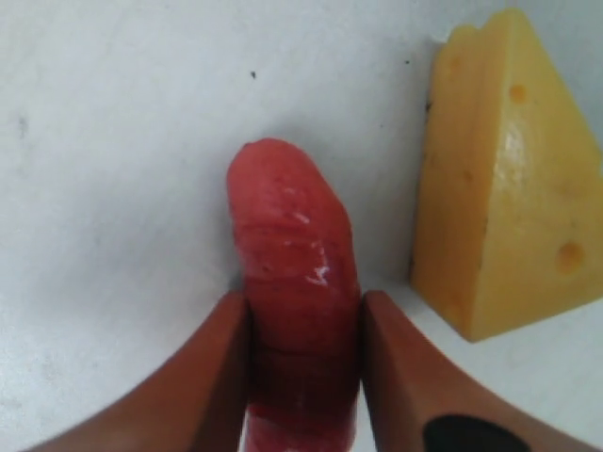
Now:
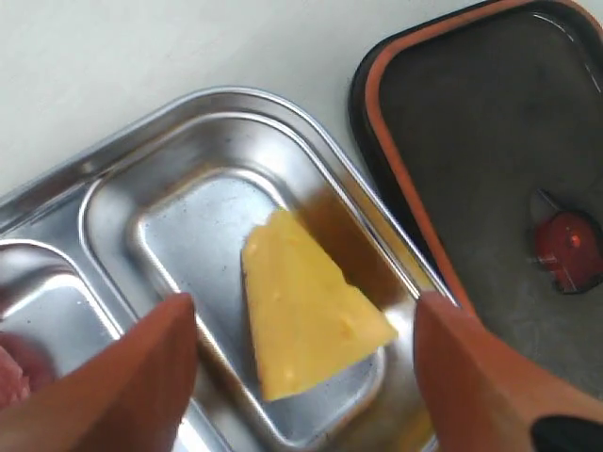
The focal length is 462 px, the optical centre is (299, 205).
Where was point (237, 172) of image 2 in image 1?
out of view
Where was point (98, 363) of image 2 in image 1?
on the gripper
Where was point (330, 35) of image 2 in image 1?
out of view
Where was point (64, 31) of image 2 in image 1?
out of view
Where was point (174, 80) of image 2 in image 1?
out of view
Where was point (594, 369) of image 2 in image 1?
out of view
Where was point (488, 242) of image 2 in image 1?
out of view
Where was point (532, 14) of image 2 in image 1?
out of view
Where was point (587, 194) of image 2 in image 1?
out of view
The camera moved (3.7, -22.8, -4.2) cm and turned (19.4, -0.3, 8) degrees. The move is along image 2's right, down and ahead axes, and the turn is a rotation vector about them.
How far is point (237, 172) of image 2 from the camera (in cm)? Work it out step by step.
Match in image 1: out of view, so can't triangulate
Depth ≈ 21.4 cm
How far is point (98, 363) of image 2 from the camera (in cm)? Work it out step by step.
Match in image 1: it moves with the camera, so can't triangulate
Depth ≈ 8.3 cm
